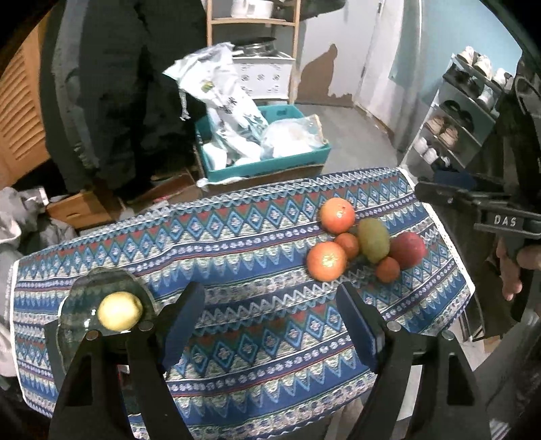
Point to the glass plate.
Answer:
(76,304)

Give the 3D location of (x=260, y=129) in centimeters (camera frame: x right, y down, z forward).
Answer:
(-2.4, -27.9, 54.0)

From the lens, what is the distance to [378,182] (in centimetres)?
45.1

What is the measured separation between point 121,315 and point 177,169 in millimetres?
664

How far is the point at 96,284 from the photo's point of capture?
0.818 feet

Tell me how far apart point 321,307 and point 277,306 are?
72 mm

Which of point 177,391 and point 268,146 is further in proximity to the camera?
point 268,146

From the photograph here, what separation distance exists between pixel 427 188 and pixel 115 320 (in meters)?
0.398

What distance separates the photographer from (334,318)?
0.296 m

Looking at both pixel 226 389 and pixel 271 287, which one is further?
pixel 271 287

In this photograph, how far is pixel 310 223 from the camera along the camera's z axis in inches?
15.27

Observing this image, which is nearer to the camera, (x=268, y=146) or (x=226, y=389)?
(x=226, y=389)

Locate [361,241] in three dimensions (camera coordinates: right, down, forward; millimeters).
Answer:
(163, 23, 339)

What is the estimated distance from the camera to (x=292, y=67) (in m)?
0.548

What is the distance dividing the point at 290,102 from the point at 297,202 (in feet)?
1.675

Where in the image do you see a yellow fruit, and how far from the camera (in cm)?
(120, 311), 22.1 cm

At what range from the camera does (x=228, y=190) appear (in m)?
0.518

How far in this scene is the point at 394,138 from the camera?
1262 millimetres

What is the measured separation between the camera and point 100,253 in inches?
11.88
